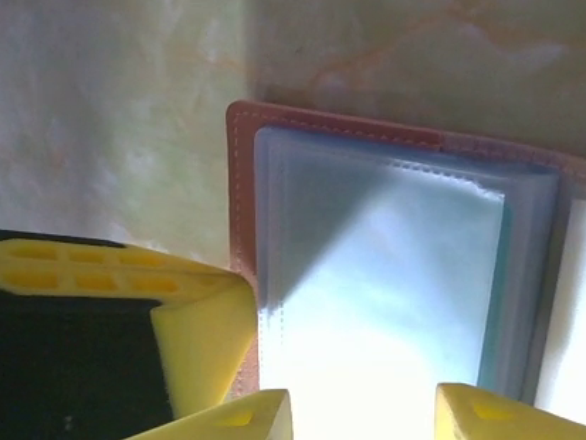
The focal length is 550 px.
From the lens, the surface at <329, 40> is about 12.4 cm away.
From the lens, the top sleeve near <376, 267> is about 11.5 cm away.
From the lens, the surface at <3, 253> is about 13.0 cm away.
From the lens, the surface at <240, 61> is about 14.3 cm away.
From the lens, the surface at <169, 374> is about 11.6 cm away.
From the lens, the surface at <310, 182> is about 12.2 cm away.
